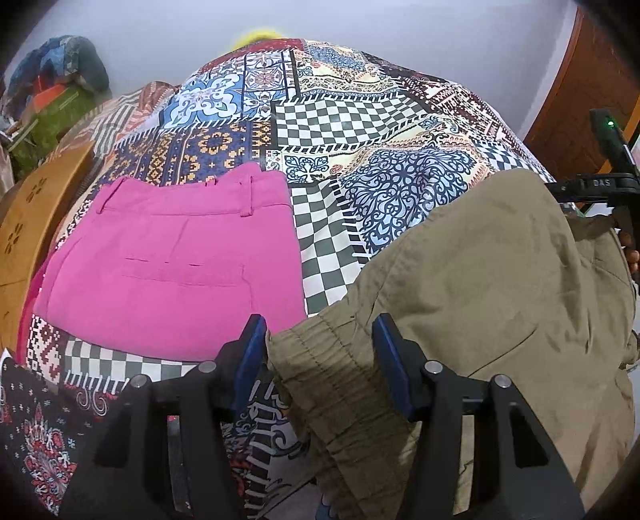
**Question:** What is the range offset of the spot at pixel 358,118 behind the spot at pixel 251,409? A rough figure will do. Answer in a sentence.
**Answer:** Seen from the camera, the spot at pixel 358,118 lies further off than the spot at pixel 251,409 by about 19cm.

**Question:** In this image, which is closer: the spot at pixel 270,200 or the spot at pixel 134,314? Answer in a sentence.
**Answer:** Between the spot at pixel 134,314 and the spot at pixel 270,200, the nearer to the camera turns out to be the spot at pixel 134,314.

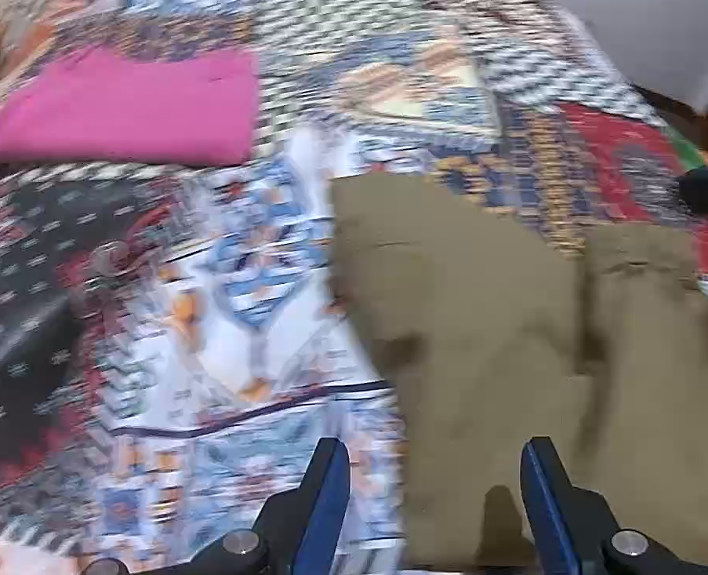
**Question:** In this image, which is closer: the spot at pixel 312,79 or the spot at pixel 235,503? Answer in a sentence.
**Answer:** Between the spot at pixel 235,503 and the spot at pixel 312,79, the nearer to the camera turns out to be the spot at pixel 235,503.

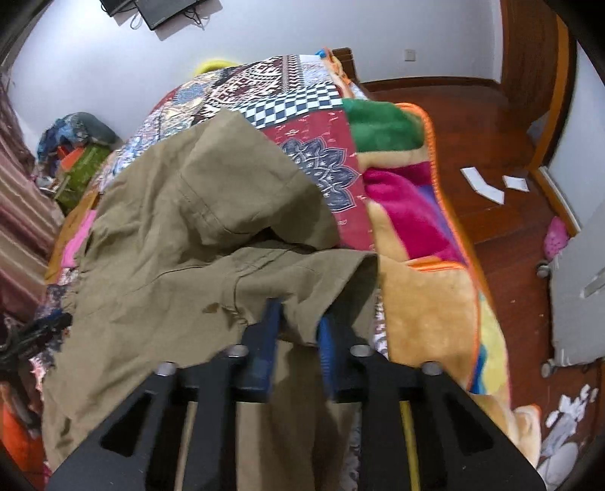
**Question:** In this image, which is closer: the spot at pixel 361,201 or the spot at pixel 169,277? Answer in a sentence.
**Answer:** Between the spot at pixel 169,277 and the spot at pixel 361,201, the nearer to the camera turns out to be the spot at pixel 169,277.

